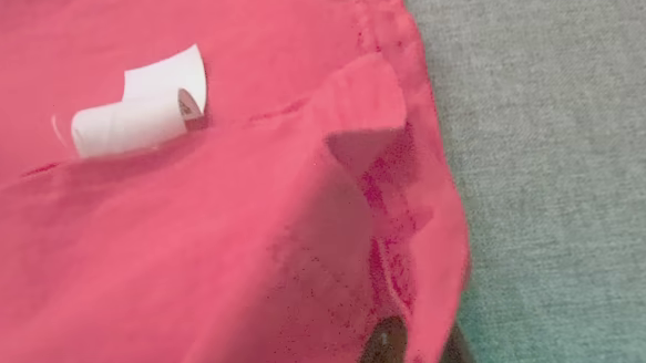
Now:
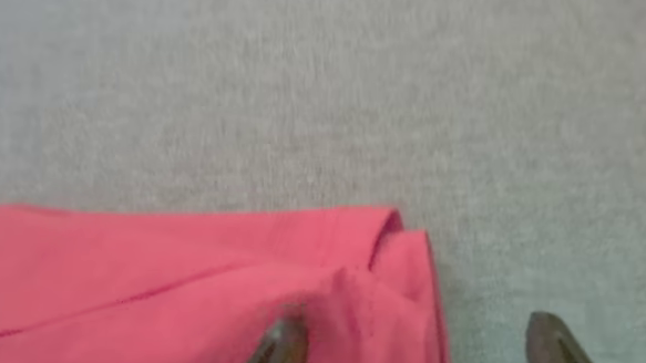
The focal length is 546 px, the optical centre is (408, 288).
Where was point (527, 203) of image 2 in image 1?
[517, 29]
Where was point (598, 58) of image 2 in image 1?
out of view
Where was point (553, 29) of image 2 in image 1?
out of view
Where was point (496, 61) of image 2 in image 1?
out of view
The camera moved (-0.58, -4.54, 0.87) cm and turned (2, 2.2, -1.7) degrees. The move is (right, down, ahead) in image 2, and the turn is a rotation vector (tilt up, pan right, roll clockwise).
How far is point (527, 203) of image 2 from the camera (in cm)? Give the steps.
In image 1: (517, 29)
Lens distortion: small
Without the rotation = (517, 29) rotated by (-2, -2.2, 1.7) degrees = (501, 57)
Parallax in y = 57 - 203 = -146 px
Pixels from centre = 57 - 288 = -231 px
Depth = (focal length * move down - pixels from centre * move ahead) / parallax = (546 * (-4.54) - (-231) * 0.87) / (-146) = (-2478.84 - (-200.97)) / (-146) = -2277.87 / (-146) = 15.6 cm
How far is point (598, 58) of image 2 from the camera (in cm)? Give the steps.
In image 1: out of view, so can't triangulate
Estimated depth ~ 18.0 cm
